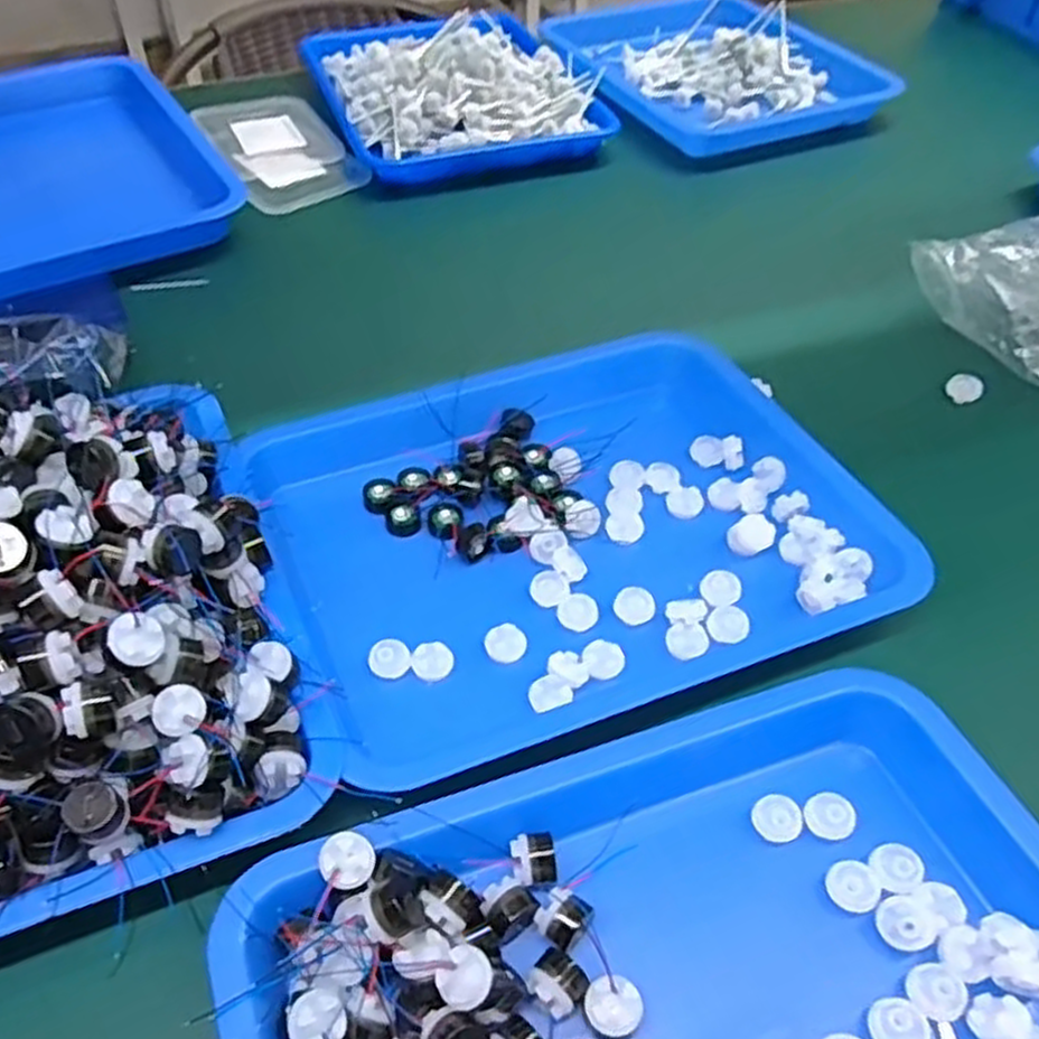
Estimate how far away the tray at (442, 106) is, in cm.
82.9
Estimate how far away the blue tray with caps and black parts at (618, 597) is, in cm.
48.5
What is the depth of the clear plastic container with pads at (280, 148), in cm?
80.2
